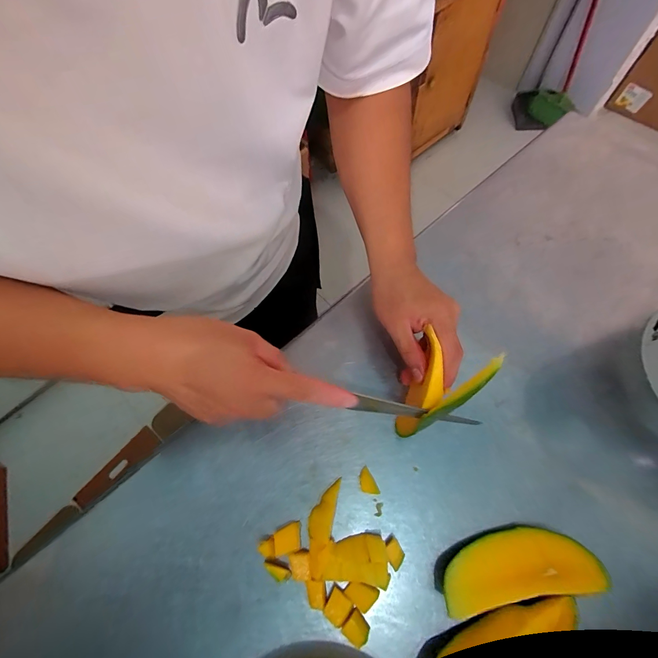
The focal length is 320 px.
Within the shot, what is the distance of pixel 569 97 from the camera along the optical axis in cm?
146.2

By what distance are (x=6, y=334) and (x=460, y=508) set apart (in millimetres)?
387

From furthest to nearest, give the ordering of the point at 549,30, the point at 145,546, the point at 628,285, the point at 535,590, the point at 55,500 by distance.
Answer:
the point at 549,30, the point at 55,500, the point at 628,285, the point at 145,546, the point at 535,590

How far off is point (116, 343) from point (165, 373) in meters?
0.035

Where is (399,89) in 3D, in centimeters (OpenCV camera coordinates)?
(6.4, -21.9, 29.7)

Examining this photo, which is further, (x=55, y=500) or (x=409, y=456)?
(x=55, y=500)

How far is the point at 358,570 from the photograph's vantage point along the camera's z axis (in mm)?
279

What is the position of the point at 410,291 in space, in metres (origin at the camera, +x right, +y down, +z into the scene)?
(0.074, -0.034, 0.292)

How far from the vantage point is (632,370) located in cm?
36.4

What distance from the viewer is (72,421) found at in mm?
1170

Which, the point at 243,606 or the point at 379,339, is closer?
the point at 243,606

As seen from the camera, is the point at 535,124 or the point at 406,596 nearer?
the point at 406,596

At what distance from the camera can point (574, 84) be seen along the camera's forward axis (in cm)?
142.6

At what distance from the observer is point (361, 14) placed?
209 mm

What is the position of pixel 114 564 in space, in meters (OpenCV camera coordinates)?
(-0.196, 0.216, 0.298)

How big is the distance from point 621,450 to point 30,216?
0.620 m

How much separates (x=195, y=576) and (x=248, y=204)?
0.331 metres

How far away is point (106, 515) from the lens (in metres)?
0.311

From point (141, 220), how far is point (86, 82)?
0.253 feet

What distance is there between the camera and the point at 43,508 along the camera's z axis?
101.1cm

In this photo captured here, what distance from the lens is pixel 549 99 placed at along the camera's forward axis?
1538 millimetres

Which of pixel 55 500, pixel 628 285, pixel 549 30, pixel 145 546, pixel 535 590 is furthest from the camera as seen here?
pixel 549 30

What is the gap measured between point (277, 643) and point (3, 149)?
1.238ft
